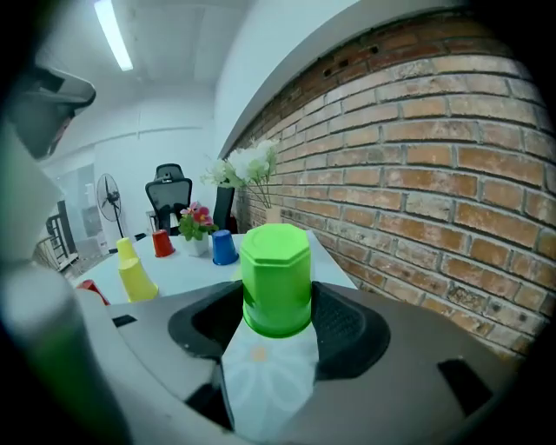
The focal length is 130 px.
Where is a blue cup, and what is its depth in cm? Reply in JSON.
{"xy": [224, 254], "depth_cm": 31.2}
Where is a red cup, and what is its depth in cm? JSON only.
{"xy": [161, 240], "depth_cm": 33.0}
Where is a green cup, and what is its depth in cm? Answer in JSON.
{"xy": [274, 252], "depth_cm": 7.7}
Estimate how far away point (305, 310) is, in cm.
8.6
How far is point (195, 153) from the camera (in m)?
2.05
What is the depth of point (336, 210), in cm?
43.1
